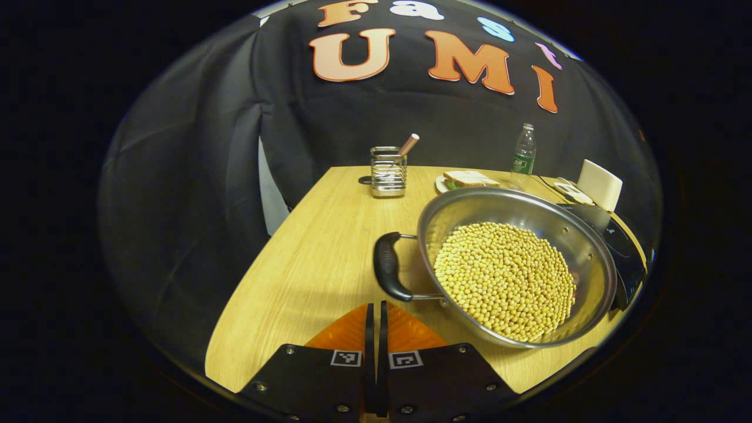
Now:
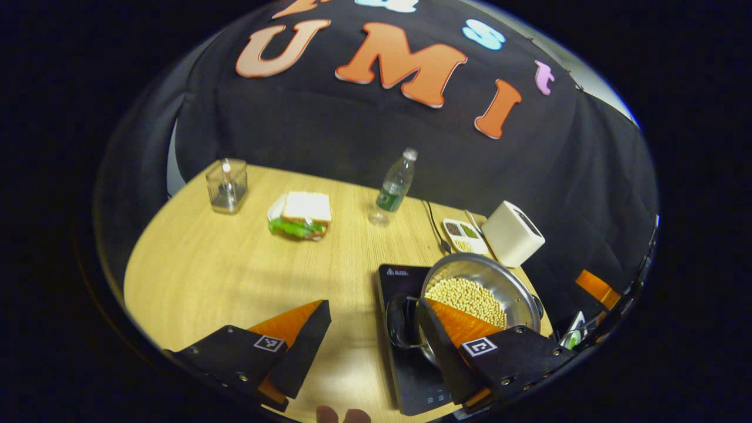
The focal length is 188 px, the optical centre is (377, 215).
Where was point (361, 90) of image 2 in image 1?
[453, 86]
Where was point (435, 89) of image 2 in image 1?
[504, 80]
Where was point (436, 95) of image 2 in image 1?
[507, 85]
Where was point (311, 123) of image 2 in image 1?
[425, 118]
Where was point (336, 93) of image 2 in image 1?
[435, 91]
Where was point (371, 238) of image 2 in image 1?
hidden
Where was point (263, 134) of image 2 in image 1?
[378, 134]
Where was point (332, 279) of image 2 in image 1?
hidden
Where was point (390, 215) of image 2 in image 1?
[526, 180]
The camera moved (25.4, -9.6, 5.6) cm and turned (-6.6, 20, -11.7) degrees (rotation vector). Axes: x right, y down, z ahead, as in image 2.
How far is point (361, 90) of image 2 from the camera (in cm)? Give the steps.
In image 1: (453, 86)
Lens distortion: too large to triangulate
Depth ≈ 42.2 cm
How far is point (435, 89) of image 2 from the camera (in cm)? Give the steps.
In image 1: (504, 80)
Lens distortion: too large to triangulate
Depth ≈ 42.0 cm
